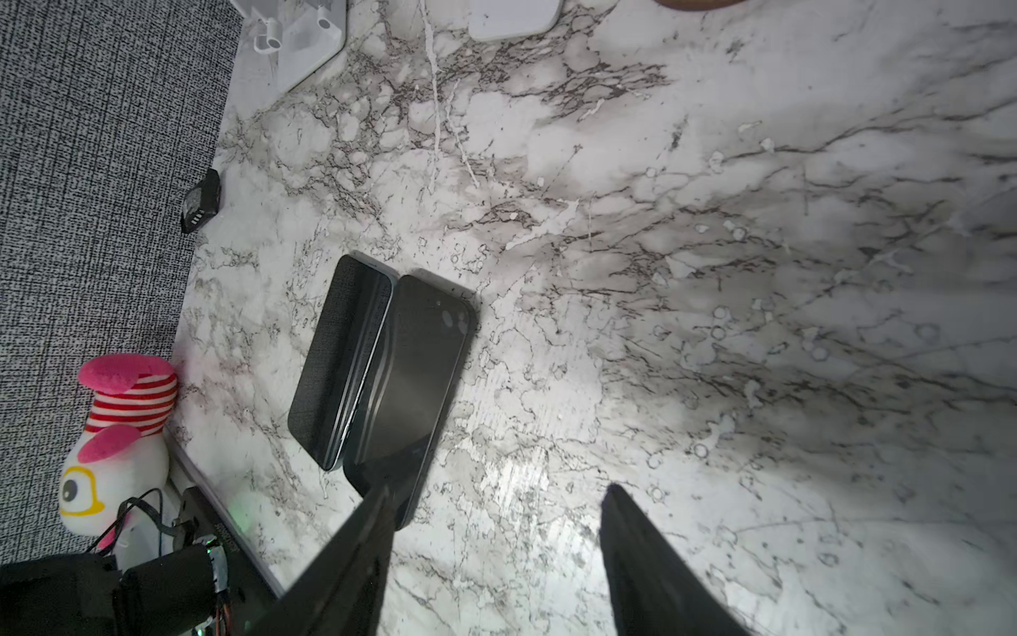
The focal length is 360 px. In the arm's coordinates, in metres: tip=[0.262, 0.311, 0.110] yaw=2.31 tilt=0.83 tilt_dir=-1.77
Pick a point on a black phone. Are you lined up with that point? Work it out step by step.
Black phone: pixel (429, 321)
Spot straight below the gripper: (596, 445)
Error right in the image ~ -0.100 m
Error up in the image ~ 0.063 m
Image right, in the arm's axes = (cos(yaw), sin(yaw)) = (cos(2.31), sin(2.31)) = (-0.674, 0.739)
Image up, in the arm's axes = (-sin(yaw), cos(yaw)) = (-0.739, -0.674)
Move = error right * image right + error up * image up = -0.100 * (-0.674, 0.739) + 0.063 * (-0.739, -0.674) = (0.021, -0.116) m
Target = tip + move = (0.262, 0.311) + (0.021, -0.116) = (0.283, 0.195) m
Length of the move = sqrt(0.021**2 + (-0.116)**2) = 0.118 m
Lined up (within 0.02 m)? 0.118 >= 0.02, so no
